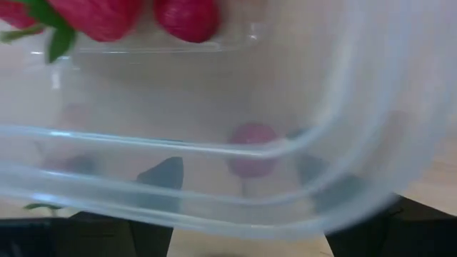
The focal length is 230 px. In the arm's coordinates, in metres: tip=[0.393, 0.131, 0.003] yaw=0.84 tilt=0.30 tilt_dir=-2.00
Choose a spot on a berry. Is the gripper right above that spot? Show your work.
Berry: at (188, 18)
Going straight down, the gripper lands at: (254, 158)
Gap right in the image: about -0.025 m
Gap up in the image: about 0.064 m
Image right, in the arm's axes = (cos(yaw), sin(yaw)) = (cos(0.84), sin(0.84)) = (0.667, 0.745)
Image up, in the arm's axes = (-sin(yaw), cos(yaw)) = (-0.745, 0.667)
Move = gap right * image right + gap up * image up = -0.025 * (0.667, 0.745) + 0.064 * (-0.745, 0.667) = (-0.064, 0.024) m
Target = tip + move = (0.393, 0.131) + (-0.064, 0.024) = (0.329, 0.155) m
Length of the move = sqrt((-0.064)^2 + 0.024^2) = 0.068 m
Lined up (within 0.02 m)? 0.068 >= 0.02, so no
